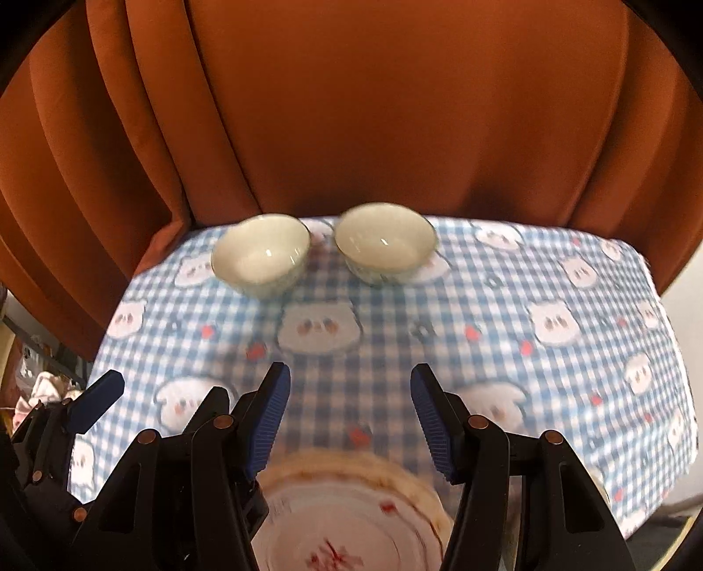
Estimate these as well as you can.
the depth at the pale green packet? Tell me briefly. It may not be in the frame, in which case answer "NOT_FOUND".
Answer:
NOT_FOUND
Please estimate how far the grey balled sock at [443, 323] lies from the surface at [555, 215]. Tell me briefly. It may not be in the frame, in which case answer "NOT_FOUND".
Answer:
NOT_FOUND
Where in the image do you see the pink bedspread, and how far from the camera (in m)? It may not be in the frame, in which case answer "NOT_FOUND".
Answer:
NOT_FOUND
Between the surface at [121, 260] and the tan-rimmed plate, what's closest to the camera? Tell me briefly. It may not be in the frame, in which case answer "NOT_FOUND".
Answer:
The tan-rimmed plate, I think.
